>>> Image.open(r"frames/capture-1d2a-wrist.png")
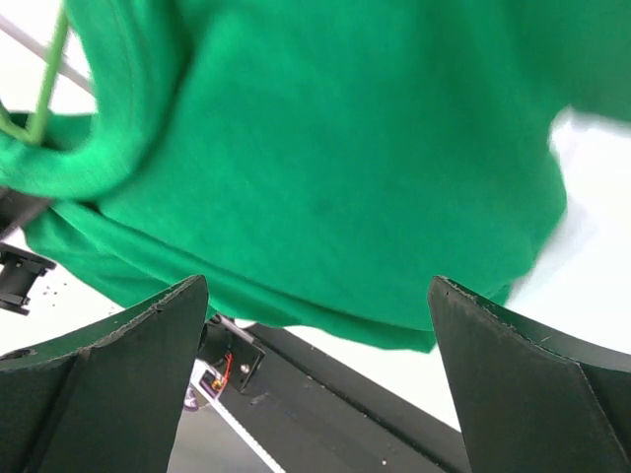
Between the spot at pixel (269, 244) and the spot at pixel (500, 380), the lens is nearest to the spot at pixel (500, 380).
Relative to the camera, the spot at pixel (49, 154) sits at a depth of 23.5 cm.
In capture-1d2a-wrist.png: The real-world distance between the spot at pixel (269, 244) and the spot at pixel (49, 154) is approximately 14.7 cm.
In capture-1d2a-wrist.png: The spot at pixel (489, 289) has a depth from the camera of 30.4 cm.
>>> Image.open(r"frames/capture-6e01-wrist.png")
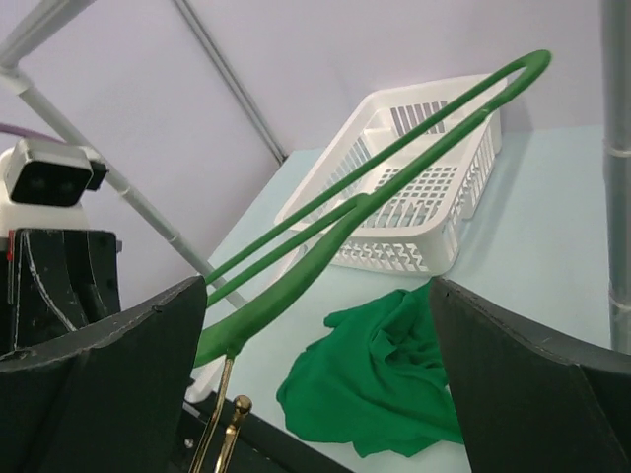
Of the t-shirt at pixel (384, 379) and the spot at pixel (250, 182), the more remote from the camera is the spot at pixel (250, 182).
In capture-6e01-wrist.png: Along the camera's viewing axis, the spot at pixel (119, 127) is 86.7 cm out.
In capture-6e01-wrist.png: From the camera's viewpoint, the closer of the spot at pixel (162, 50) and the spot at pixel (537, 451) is the spot at pixel (537, 451).
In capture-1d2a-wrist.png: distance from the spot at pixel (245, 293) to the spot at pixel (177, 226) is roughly 6.9 cm
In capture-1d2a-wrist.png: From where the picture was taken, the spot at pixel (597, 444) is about 6.3 cm away.
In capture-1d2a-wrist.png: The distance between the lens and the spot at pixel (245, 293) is 28.5 cm.
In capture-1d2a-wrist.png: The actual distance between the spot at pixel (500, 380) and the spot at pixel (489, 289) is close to 23.2 cm.
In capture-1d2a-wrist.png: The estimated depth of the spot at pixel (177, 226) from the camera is 25.3 cm.
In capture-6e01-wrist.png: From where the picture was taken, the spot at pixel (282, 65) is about 96.6 cm away.
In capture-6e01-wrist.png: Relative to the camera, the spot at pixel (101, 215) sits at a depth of 84.8 cm.
